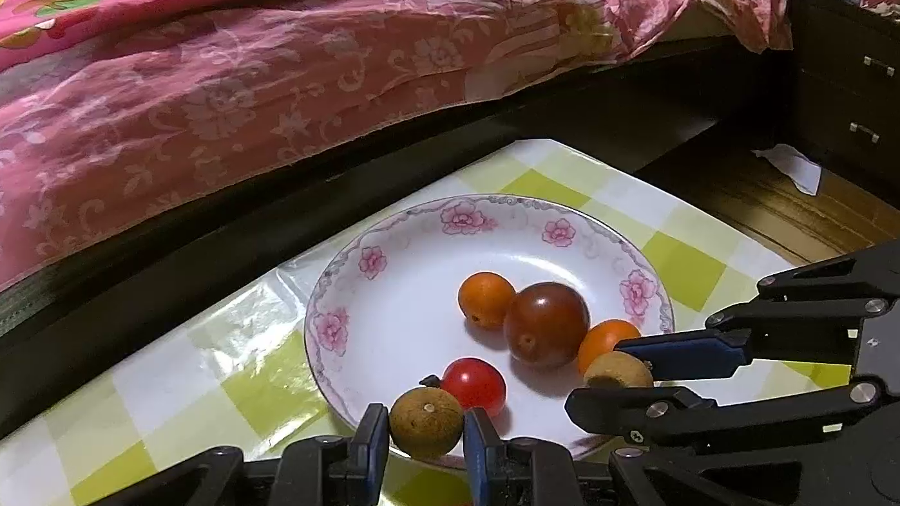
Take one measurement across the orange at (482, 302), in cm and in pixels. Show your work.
Real span ≈ 2.7 cm
Edges: (474, 323), (494, 274)
Apparent span = √((494 − 474)² + (323 − 274)²) = 53 px
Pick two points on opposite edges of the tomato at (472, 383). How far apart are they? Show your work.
Real span ≈ 3.0 cm
Edges: (445, 370), (505, 400)
Apparent span = √((505 − 445)² + (400 − 370)²) = 67 px
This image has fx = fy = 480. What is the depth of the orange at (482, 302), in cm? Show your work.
Depth = focal length × real span ÷ apparent span = 480 × 2.7 ÷ 53 = 24.5 cm
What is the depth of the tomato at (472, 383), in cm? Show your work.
Depth = focal length × real span ÷ apparent span = 480 × 3.0 ÷ 67 = 21.5 cm
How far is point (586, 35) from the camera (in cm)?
39.8
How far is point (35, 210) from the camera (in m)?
0.19
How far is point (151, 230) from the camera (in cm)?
25.3
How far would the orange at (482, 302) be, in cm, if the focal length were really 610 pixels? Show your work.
Depth = focal length × real span ÷ apparent span = 610 × 2.7 ÷ 53 = 31.1 cm
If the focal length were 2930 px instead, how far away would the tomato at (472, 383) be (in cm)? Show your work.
Depth = focal length × real span ÷ apparent span = 2930 × 3.0 ÷ 67 = 131.2 cm
